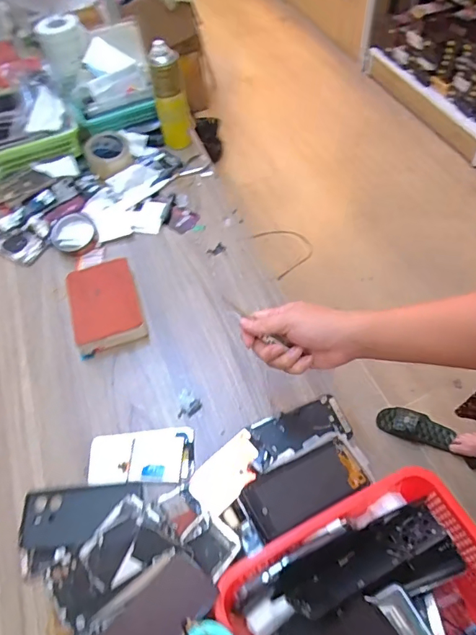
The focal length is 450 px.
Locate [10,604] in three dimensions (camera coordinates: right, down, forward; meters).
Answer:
(-0.292, 0.367, 0.585)

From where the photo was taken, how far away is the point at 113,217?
94.3 cm

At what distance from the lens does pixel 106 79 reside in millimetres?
1020

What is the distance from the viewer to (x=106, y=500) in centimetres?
64.0

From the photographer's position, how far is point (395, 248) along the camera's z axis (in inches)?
70.34

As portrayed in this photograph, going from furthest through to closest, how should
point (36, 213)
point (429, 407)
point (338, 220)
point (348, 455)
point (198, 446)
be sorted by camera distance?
point (338, 220), point (429, 407), point (36, 213), point (198, 446), point (348, 455)

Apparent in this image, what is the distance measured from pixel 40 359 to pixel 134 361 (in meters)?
0.164

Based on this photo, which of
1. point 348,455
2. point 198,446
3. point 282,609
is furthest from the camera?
point 198,446

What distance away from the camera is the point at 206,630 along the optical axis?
1.521 ft

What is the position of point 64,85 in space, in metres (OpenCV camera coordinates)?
(-0.405, -0.539, 1.053)

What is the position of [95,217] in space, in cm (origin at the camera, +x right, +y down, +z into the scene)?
(-29.0, -20.4, 92.4)

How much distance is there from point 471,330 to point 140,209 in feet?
2.327

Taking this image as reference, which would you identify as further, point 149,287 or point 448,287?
point 448,287

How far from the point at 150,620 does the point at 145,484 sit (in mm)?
170

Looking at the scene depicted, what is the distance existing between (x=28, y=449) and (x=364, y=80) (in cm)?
253.7

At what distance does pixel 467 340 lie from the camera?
47.2 centimetres

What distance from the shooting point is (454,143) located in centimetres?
203.4

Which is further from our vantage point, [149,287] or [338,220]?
[338,220]

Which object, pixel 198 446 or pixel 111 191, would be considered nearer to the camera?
pixel 198 446

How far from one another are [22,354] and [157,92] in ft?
2.004

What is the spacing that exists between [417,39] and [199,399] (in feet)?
7.190

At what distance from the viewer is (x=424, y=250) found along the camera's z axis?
1763 millimetres

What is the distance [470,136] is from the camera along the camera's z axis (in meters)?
1.945
